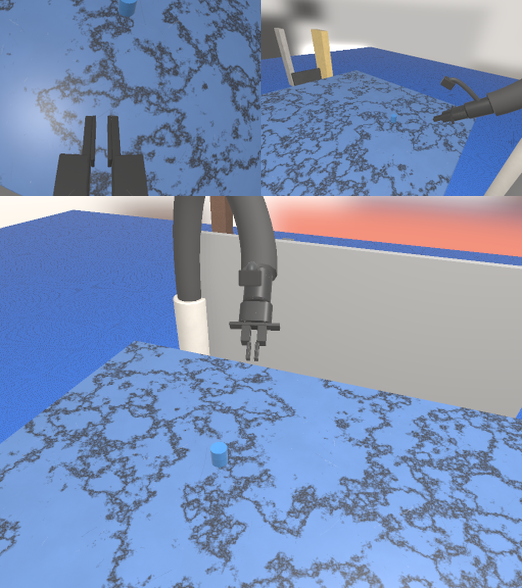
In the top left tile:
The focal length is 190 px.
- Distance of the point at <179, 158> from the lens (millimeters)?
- 207 millimeters or so.
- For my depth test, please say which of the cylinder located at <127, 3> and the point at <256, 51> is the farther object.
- Looks like the point at <256, 51>.
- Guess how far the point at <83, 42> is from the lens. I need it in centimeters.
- The camera is 22.0 centimeters from the point at <83, 42>.
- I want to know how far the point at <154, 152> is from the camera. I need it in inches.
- About 8.1 inches from the camera.
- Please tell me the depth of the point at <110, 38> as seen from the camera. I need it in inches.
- Maybe 8.9 inches.
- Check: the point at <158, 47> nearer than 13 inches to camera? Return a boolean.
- true
